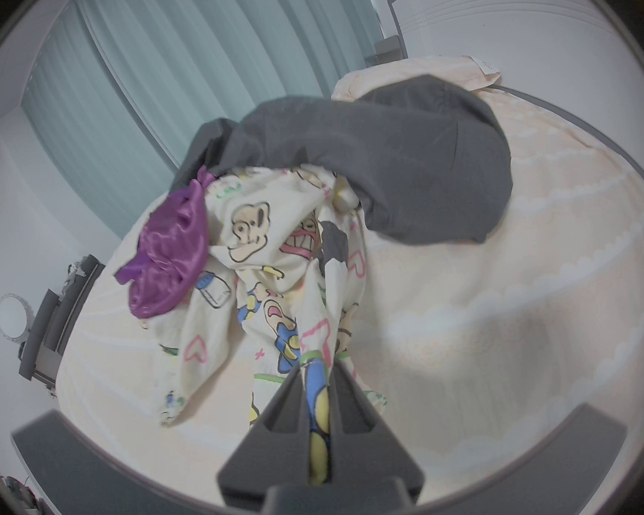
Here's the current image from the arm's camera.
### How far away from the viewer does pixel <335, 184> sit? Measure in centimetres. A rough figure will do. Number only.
16

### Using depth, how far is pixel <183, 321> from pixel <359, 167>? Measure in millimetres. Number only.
186

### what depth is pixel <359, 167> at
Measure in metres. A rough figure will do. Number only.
0.12

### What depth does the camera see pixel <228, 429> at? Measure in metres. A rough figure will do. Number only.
0.10

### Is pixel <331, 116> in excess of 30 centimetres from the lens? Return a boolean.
false

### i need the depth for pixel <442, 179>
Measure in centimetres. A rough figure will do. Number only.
11

